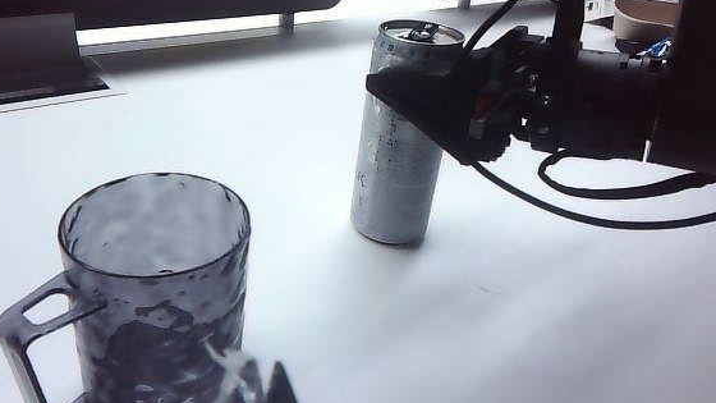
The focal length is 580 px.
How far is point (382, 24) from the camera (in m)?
0.365
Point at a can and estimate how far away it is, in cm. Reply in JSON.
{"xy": [399, 160], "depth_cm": 37.1}
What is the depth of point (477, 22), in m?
1.000
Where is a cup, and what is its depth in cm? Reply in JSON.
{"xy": [151, 243], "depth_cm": 28.4}
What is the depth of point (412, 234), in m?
0.403
